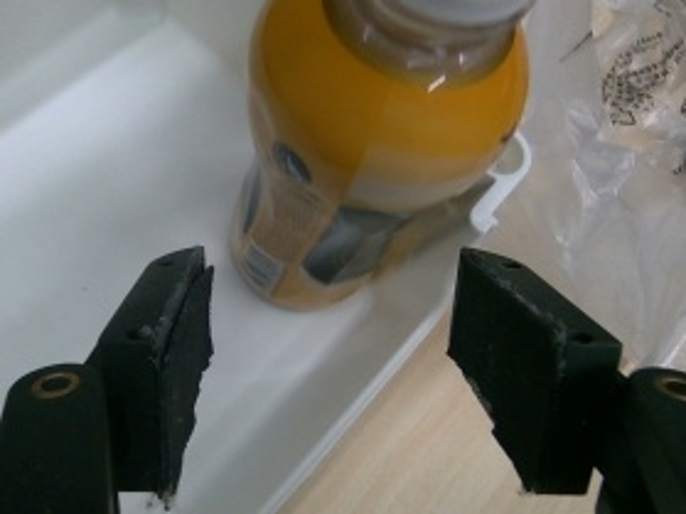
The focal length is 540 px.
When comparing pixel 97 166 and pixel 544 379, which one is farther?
pixel 97 166

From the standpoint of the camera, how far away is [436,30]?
0.283ft

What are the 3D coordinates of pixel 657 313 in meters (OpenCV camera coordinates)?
(0.102, 0.018, 0.186)

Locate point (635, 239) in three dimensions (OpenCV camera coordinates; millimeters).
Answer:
(95, -6, 186)

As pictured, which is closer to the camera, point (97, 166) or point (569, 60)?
point (569, 60)

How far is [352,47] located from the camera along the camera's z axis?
0.303 ft

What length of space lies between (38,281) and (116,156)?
0.204 ft

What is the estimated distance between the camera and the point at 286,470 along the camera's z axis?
194 millimetres

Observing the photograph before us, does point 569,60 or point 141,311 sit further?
point 569,60

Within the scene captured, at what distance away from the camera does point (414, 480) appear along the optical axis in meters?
0.213

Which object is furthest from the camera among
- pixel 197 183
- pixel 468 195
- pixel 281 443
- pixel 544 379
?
pixel 197 183

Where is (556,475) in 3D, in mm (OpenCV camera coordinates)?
(30, 31, 79)

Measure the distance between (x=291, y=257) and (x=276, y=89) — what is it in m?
0.077

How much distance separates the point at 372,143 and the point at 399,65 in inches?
0.56

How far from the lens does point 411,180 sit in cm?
10.5

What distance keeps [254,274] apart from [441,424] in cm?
9.8

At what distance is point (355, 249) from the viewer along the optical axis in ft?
0.525

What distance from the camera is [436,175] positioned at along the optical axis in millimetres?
104

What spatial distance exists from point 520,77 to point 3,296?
19.6 cm

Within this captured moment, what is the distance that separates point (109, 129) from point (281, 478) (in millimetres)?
162

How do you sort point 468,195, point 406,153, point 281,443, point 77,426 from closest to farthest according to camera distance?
point 77,426 → point 406,153 → point 468,195 → point 281,443

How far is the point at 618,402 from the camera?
0.241 ft

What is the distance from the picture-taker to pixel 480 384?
0.095 m
